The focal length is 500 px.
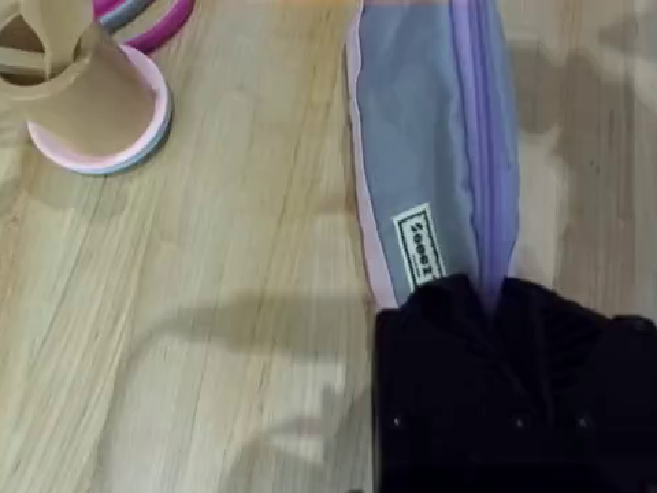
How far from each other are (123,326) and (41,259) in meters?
0.062

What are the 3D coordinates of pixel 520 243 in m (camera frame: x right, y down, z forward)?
(0.109, -0.002, 0.276)

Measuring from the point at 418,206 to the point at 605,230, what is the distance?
0.135 meters

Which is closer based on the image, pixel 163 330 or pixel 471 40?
pixel 471 40

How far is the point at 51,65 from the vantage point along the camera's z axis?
0.236 meters

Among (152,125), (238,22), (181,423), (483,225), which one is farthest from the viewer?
(238,22)

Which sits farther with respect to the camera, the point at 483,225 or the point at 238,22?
the point at 238,22

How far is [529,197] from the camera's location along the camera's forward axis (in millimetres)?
282

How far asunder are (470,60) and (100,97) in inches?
6.98

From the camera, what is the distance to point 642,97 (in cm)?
29.3

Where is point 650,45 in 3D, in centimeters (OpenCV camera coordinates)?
(20.2, -12.6, 30.1)

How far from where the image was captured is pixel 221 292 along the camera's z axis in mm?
279

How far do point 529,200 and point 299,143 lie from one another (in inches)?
5.45

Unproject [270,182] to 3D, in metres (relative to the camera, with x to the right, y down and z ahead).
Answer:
(-0.033, -0.037, 0.293)

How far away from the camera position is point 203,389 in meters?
0.267

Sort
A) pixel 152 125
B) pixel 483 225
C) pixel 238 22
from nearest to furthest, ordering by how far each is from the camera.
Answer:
pixel 483 225 → pixel 152 125 → pixel 238 22

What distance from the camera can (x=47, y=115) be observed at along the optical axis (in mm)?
248

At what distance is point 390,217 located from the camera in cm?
22.2

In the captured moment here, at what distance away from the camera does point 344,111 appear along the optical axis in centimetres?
30.2

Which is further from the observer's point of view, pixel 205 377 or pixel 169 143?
pixel 169 143

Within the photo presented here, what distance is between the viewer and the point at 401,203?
0.217 m

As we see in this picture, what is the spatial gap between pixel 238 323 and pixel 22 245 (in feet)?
0.432

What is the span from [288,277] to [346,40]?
0.497 ft
